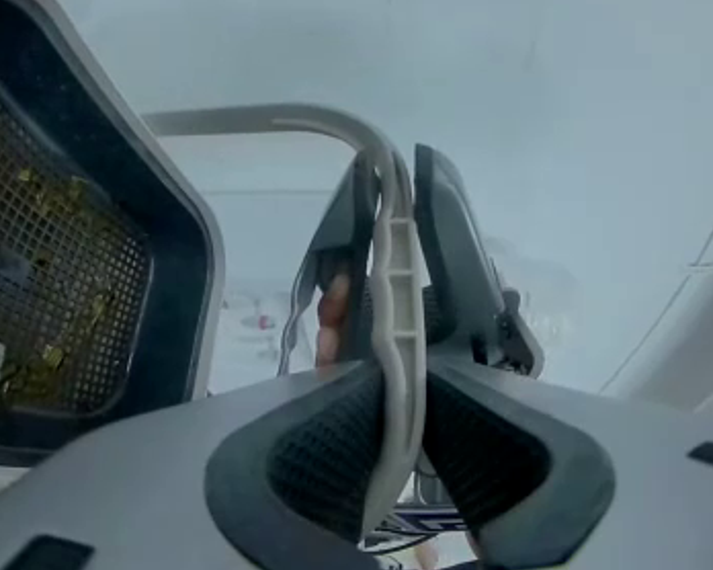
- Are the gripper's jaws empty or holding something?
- Holding something
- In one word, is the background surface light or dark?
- Light
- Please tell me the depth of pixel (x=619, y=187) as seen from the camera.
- 553 millimeters.
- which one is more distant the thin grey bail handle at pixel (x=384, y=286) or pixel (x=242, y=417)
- The thin grey bail handle at pixel (x=384, y=286).
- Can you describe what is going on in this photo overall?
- A grey and black gripper is pinching a pale, curved handle between its two jaws. On the left is a dark container with a pale rim and a mesh-like interior, with yellowish-green bits scattered in it. The background is pale and mostly plain, and some fingers are visible behind the gripper.
